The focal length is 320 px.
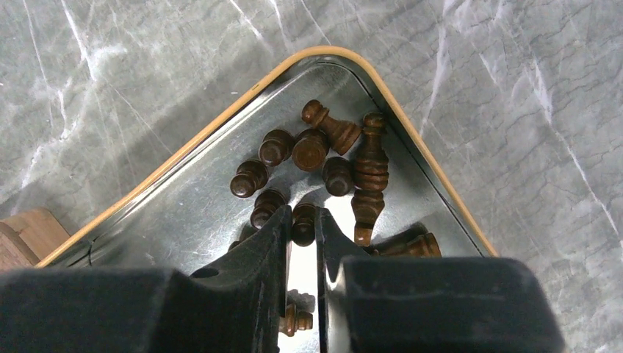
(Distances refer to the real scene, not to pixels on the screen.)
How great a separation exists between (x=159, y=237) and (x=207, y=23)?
115 millimetres

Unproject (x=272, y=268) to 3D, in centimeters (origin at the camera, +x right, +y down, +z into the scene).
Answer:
(-1.4, 2.8, 9.6)

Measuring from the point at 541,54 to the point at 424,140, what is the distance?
66mm

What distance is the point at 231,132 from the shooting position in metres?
0.16

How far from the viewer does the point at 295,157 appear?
0.13 metres

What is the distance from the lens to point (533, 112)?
0.16 metres

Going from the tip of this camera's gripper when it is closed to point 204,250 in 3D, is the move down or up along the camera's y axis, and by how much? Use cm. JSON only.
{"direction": "down", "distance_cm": 2.3}

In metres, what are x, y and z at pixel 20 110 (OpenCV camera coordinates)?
(-0.155, -0.034, 0.165)

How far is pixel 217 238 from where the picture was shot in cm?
17.5

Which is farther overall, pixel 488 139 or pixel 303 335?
pixel 303 335

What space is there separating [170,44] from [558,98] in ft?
0.63

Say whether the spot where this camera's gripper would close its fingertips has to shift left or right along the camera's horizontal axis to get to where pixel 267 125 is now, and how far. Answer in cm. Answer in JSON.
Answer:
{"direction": "left", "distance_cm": 1.9}

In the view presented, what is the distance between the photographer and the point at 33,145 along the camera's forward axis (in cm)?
16.9

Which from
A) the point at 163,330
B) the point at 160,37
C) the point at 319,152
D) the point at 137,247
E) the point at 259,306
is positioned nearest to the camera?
the point at 163,330

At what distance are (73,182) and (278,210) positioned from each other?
0.396ft

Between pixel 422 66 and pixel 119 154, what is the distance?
0.532 feet

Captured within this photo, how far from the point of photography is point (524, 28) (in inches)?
5.79

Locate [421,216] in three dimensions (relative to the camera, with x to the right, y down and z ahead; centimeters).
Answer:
(5.5, 2.2, 16.7)

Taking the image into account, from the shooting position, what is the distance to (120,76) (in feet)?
0.52

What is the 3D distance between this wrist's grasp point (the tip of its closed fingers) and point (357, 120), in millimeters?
52

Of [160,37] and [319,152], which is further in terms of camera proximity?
[160,37]

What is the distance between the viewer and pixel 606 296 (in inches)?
7.00

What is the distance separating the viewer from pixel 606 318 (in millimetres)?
181

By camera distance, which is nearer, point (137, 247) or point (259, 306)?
point (259, 306)

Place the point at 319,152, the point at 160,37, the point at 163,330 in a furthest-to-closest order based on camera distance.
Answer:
the point at 160,37
the point at 319,152
the point at 163,330

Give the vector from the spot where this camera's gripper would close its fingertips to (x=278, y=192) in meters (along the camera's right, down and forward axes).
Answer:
(-0.014, -0.010, 0.014)

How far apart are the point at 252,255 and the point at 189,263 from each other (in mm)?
108
